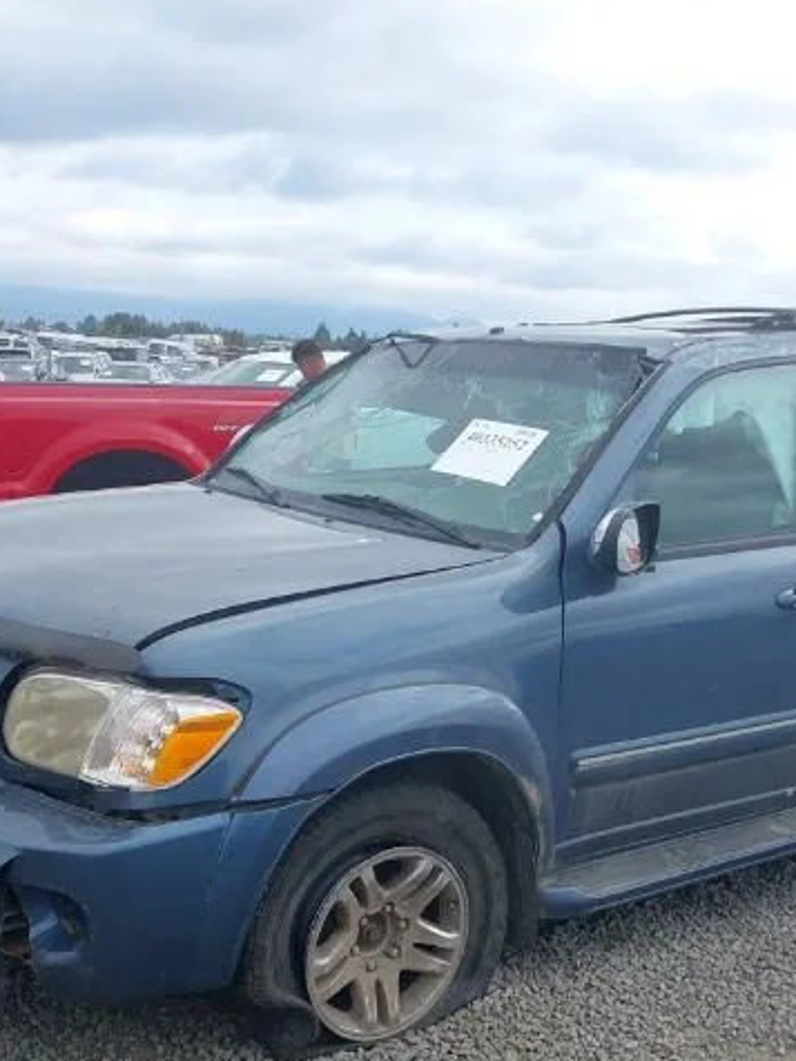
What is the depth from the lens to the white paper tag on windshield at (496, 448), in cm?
416.4
